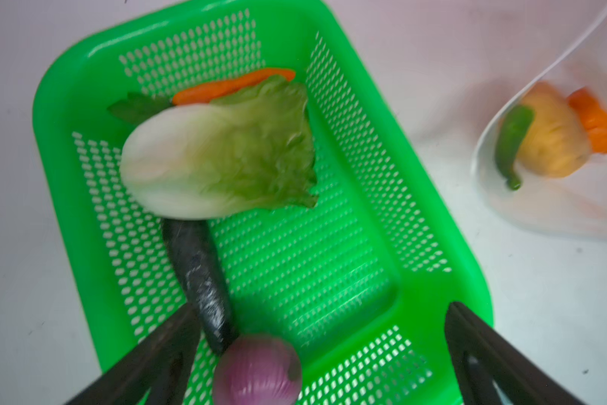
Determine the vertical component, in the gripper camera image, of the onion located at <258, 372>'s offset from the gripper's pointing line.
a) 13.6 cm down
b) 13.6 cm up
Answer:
a)
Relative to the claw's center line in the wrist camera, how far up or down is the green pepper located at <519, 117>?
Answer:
1.9 cm up.
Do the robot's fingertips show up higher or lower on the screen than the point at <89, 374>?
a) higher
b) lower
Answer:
a)
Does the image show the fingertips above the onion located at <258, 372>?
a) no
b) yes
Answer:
b)
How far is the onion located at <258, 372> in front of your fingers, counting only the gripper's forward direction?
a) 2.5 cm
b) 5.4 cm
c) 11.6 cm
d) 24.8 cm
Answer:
b)
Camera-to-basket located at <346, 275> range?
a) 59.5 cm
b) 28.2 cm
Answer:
b)
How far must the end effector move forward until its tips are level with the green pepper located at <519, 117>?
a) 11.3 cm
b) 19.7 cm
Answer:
b)
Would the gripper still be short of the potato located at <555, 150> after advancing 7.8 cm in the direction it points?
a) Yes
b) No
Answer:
a)
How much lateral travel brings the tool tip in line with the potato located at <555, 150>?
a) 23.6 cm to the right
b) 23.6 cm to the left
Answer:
a)
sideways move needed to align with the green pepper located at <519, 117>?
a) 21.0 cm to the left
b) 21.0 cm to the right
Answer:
b)
